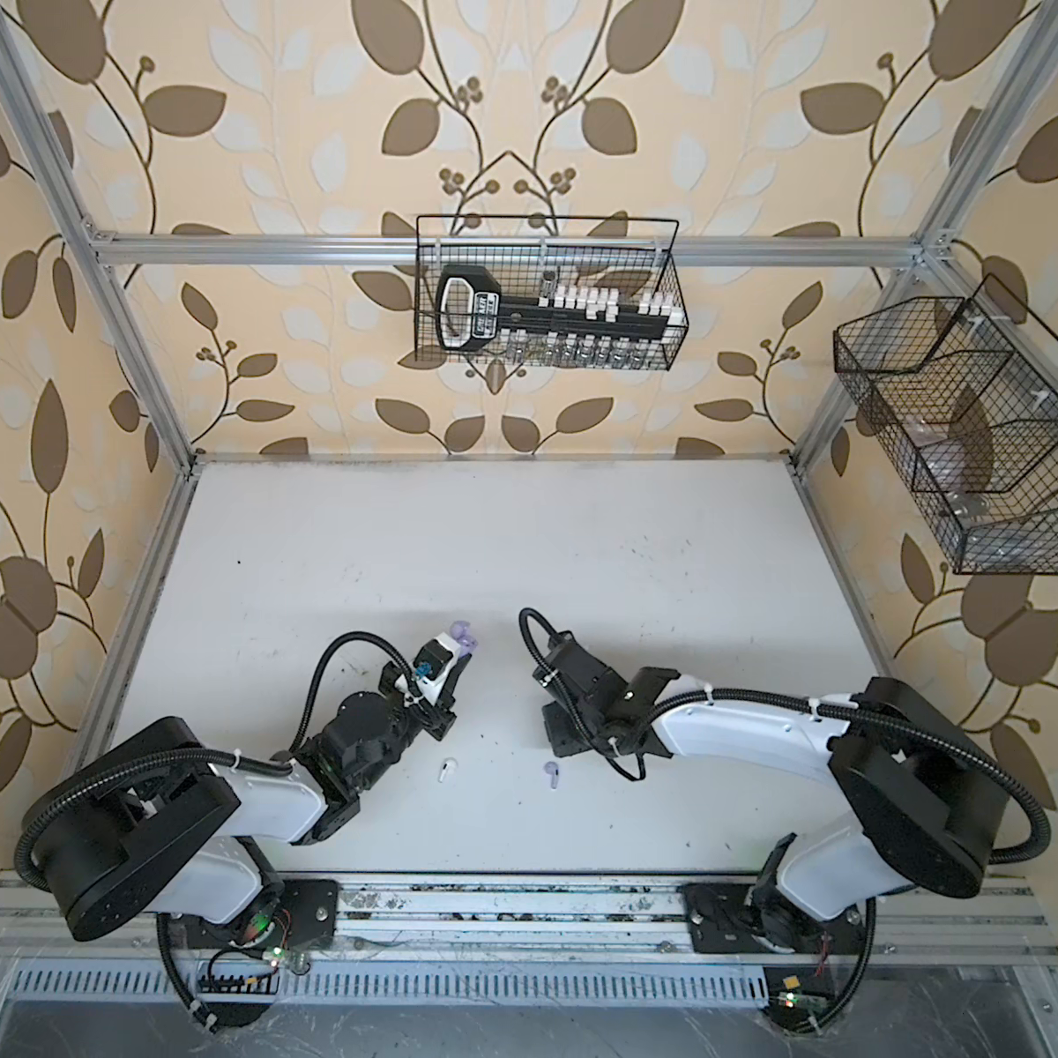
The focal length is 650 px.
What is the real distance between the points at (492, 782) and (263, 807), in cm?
38.5
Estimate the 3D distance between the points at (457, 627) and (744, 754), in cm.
37.1
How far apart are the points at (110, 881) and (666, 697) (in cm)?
47.7
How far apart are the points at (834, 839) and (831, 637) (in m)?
0.505
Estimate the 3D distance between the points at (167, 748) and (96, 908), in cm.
10.8
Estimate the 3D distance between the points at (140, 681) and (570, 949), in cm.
69.4
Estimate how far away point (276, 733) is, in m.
0.744
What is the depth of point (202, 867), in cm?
54.7
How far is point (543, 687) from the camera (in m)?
0.713
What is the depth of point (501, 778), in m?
0.854
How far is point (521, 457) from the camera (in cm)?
125.4
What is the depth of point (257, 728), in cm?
74.2
